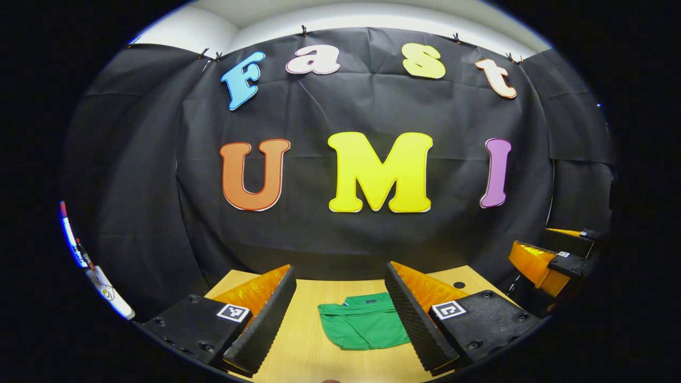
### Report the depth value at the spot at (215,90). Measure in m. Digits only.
0.376

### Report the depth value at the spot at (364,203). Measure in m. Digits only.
0.451

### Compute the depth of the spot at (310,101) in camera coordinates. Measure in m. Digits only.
0.402

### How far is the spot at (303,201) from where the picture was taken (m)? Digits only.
0.449

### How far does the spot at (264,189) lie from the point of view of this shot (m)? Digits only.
0.447

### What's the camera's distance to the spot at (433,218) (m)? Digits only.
0.448

